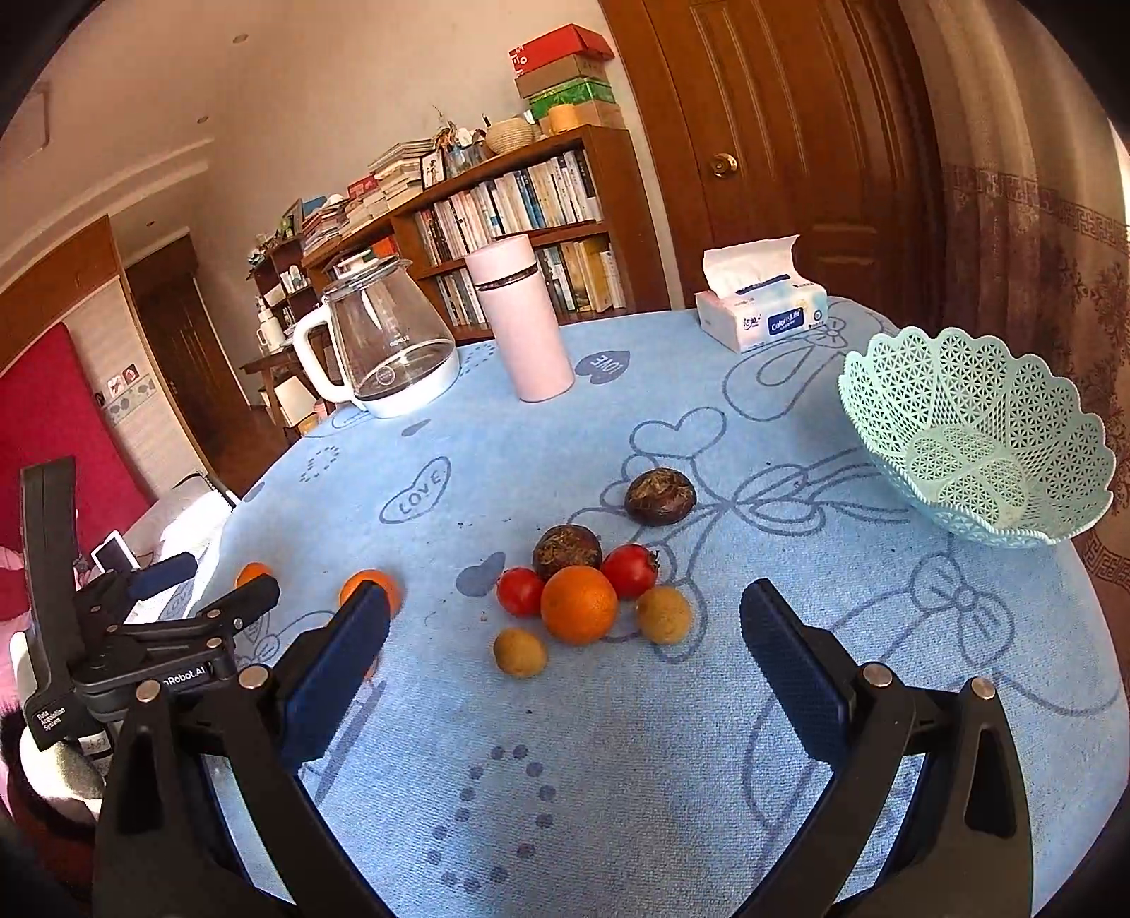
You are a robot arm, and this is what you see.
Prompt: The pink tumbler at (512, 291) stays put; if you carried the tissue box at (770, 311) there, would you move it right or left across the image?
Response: left

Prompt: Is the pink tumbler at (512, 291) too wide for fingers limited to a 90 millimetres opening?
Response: no

